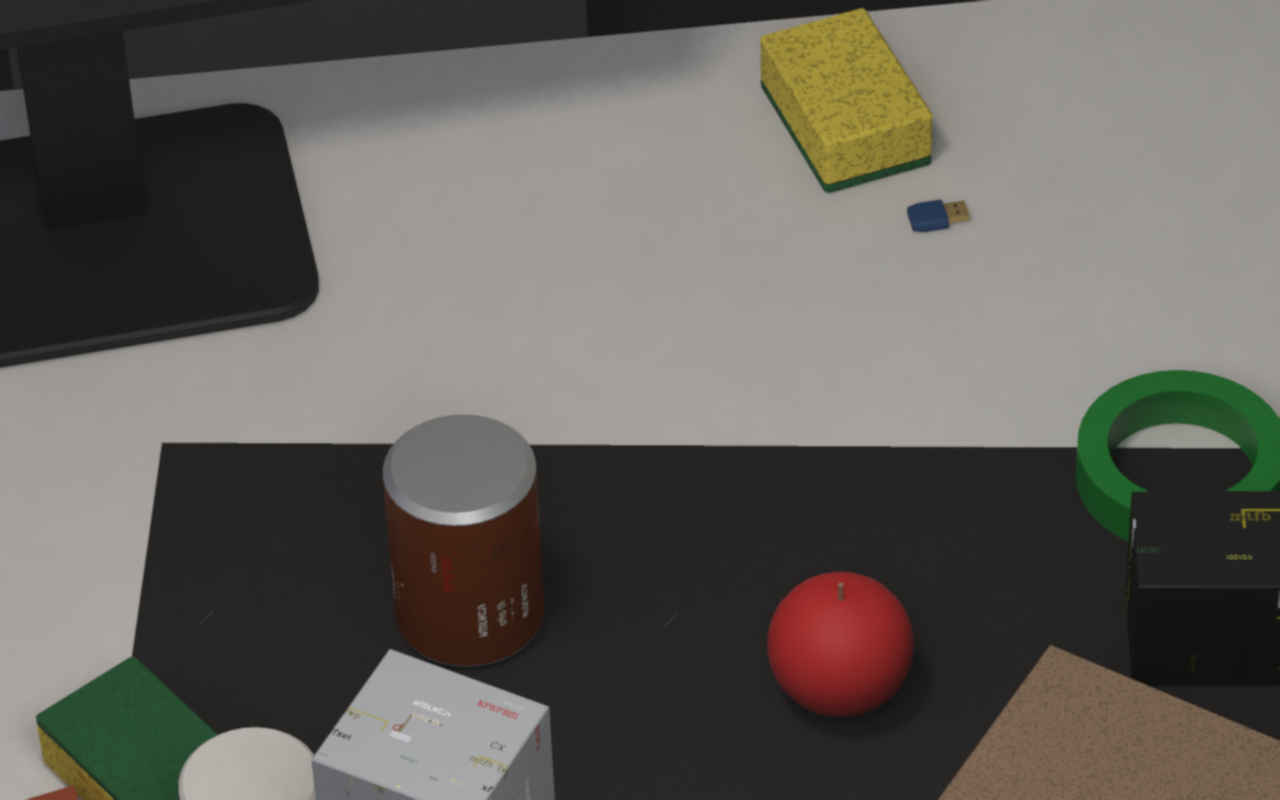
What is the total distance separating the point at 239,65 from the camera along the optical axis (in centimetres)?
374.1

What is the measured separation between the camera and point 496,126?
2717mm

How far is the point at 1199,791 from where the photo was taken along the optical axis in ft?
7.55

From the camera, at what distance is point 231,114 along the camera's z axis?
271.5 centimetres

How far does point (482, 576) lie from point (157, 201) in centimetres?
38.6

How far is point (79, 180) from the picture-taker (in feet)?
8.64

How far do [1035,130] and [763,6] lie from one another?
52.15 inches

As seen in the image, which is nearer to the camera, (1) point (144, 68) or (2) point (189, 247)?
(2) point (189, 247)

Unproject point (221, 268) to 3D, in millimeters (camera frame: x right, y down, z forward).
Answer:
(-223, -70, 2629)

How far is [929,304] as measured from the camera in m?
2.61

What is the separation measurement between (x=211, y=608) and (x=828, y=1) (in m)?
1.64

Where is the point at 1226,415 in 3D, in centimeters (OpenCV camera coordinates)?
(30.0, 0.8, 252.4)

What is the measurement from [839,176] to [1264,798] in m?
0.51

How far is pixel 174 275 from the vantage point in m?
2.63

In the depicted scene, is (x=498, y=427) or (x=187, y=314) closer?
(x=498, y=427)

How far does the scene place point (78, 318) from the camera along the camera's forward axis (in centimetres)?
260.5

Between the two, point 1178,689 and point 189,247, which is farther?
point 189,247
